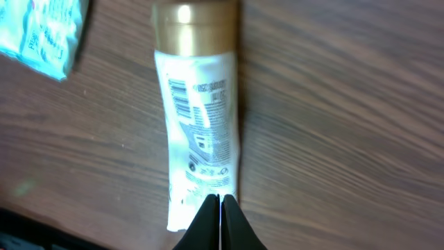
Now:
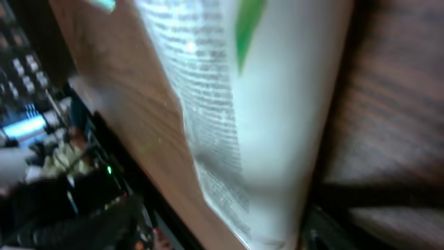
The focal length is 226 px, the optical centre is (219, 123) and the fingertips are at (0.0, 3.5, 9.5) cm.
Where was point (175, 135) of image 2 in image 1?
[103, 160]
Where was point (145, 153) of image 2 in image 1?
[33, 191]
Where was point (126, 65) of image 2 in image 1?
[35, 111]
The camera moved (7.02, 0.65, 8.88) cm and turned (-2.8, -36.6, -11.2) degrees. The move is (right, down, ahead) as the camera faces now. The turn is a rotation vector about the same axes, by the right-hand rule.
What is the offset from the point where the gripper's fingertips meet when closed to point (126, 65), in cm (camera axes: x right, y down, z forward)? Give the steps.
Match in image 1: (35, 111)
Lens distortion: small
With the camera's turn undone = (35, 111) rotated by (2.8, 36.6, 11.2) degrees = (213, 88)
Shift in x = 213 - 126 = 87 px
Pixels from centre = 213 - 219 = -6 px
Depth = (focal length * move right - pixels from centre * move ahead) / shift = (226 * 7.02 - (-6) * 8.88) / 87 = (1586.52 - (-53.28)) / 87 = 1639.8 / 87 = 18.8 cm
Right of the camera = (x - centre x) * depth / focal length = (126 - 219) * 18.8 / 226 = -7.7 cm
Down from the camera = (y - centre y) * depth / focal length = (65 - 123) * 18.8 / 226 = -4.8 cm
From the fingertips = (right, down, depth) - fingertips = (-7.7, -4.8, 18.8) - (0.0, 3.5, 9.5) = (-7.7, -8.3, 9.3) cm
Would the fingertips close on that exact spot? no
